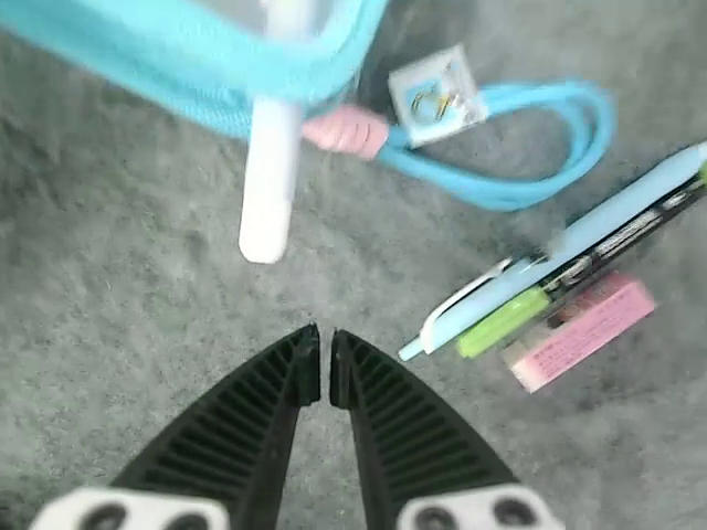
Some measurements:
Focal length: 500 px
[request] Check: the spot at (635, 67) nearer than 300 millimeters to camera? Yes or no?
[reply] yes
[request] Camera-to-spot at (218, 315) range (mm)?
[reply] 204 millimeters
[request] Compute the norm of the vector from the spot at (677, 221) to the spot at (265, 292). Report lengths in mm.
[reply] 170 millimeters
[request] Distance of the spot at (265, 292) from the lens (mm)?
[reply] 202 millimeters
